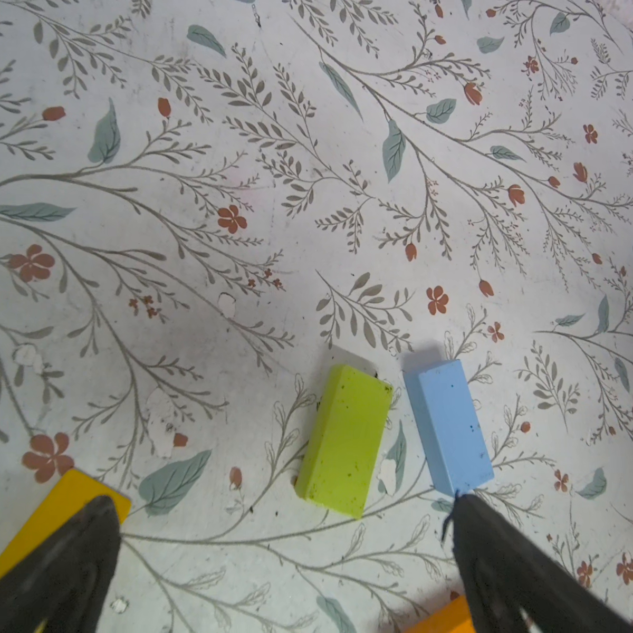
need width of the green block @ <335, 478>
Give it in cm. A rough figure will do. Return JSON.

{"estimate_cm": 3}

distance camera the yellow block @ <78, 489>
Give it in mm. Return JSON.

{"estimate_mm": 141}

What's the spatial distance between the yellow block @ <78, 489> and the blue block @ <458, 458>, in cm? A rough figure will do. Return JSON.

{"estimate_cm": 18}

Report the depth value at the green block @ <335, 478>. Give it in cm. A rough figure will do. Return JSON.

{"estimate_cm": 16}

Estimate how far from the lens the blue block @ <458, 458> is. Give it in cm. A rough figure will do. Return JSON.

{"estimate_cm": 18}

